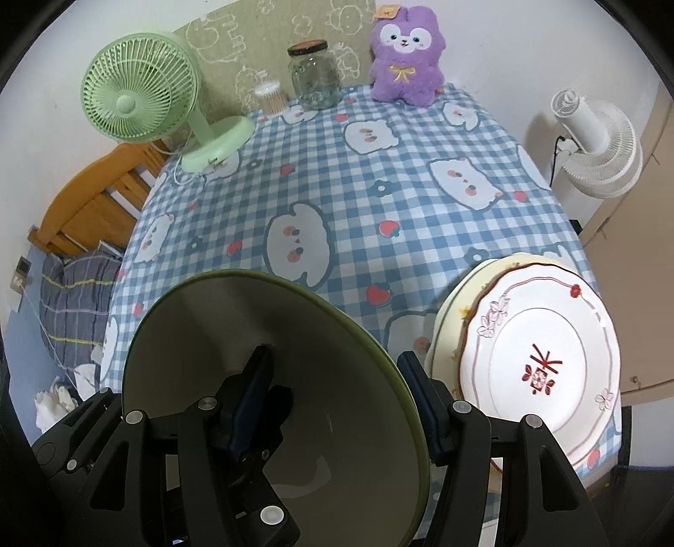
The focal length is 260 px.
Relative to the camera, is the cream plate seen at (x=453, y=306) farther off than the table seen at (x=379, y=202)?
no
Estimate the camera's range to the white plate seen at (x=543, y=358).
The white plate seen at (x=543, y=358) sits about 16.4 centimeters away.
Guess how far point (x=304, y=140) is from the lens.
Maybe 37.3 centimeters.
